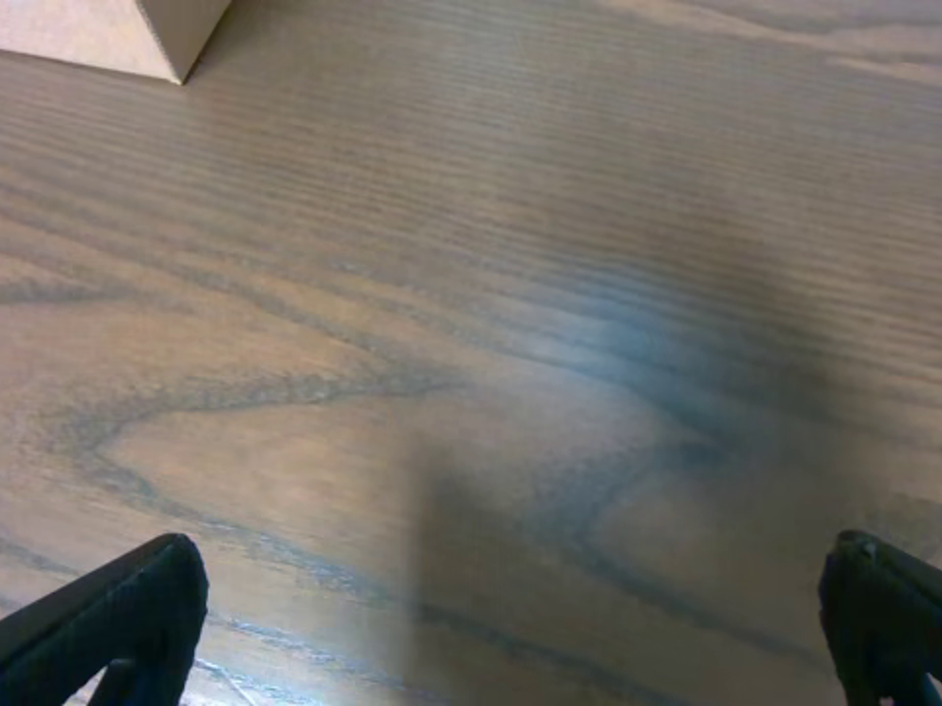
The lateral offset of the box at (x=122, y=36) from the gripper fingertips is 13.6 centimeters to the left.
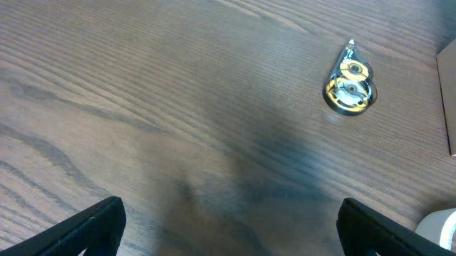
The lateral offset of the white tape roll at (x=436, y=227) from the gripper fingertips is 14.1 centimeters to the right.
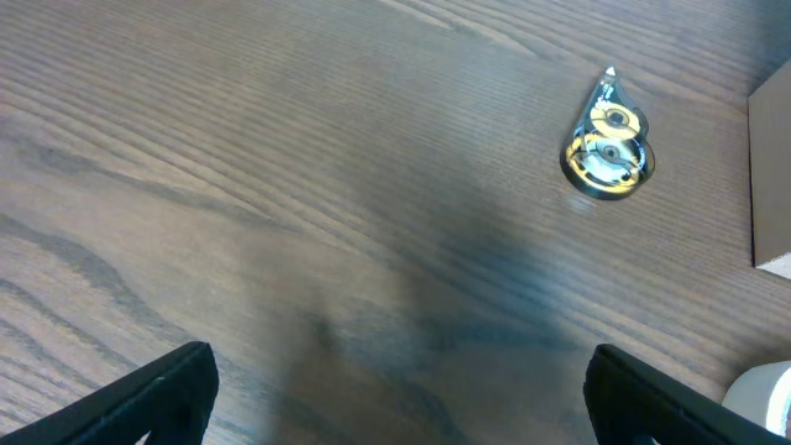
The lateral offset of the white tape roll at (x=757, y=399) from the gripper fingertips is 14.0 centimeters to the right.
